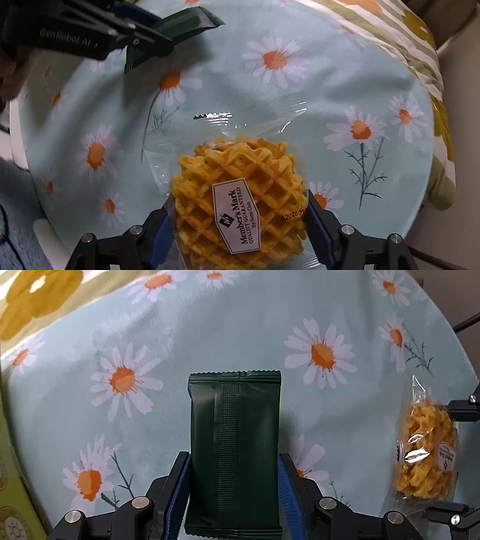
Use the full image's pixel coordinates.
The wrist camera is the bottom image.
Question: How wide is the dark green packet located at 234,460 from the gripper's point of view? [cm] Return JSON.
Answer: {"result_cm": 4.4}

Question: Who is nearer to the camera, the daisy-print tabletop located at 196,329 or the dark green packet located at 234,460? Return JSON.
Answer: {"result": "dark green packet"}

